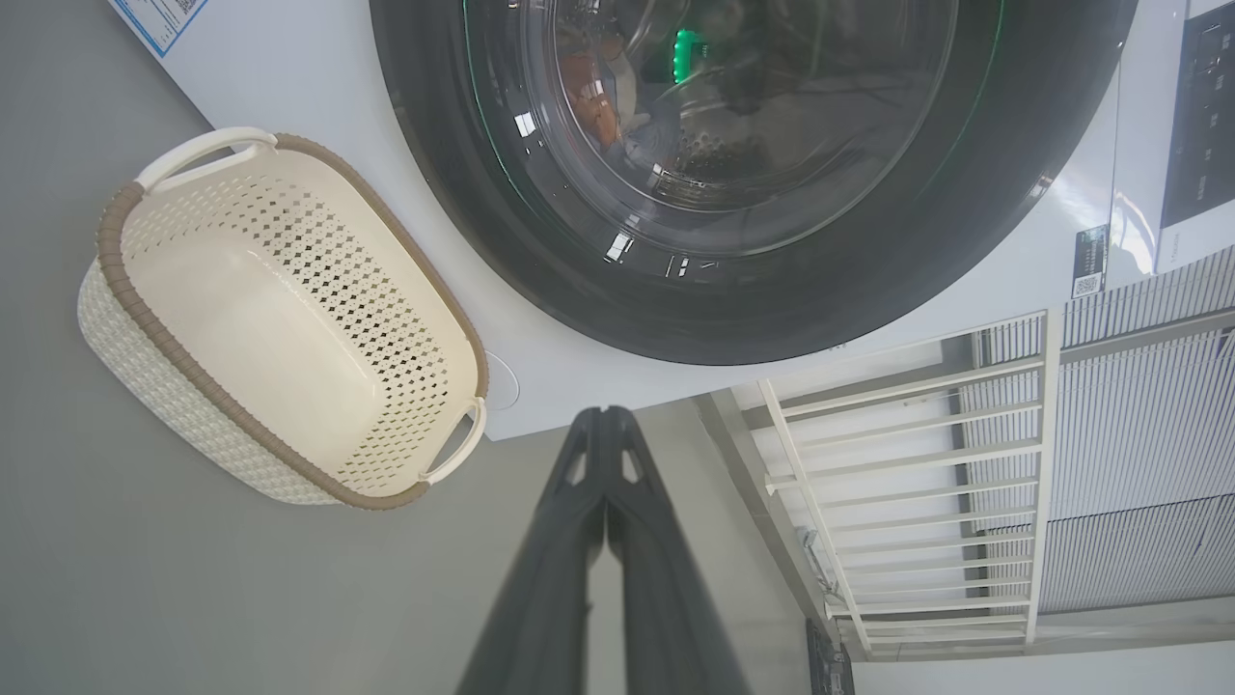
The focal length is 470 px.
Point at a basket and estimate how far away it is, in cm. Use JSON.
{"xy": [272, 319], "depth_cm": 45.0}
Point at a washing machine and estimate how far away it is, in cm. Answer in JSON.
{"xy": [902, 201], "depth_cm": 32.4}
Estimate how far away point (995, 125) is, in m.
0.28
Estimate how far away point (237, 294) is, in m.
0.43
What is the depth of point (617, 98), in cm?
45.8
